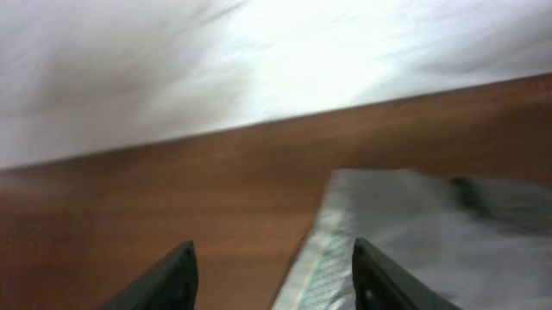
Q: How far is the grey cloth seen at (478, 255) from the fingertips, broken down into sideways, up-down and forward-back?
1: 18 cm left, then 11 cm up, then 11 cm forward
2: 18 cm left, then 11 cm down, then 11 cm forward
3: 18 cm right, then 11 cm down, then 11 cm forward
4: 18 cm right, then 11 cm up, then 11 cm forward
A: 3
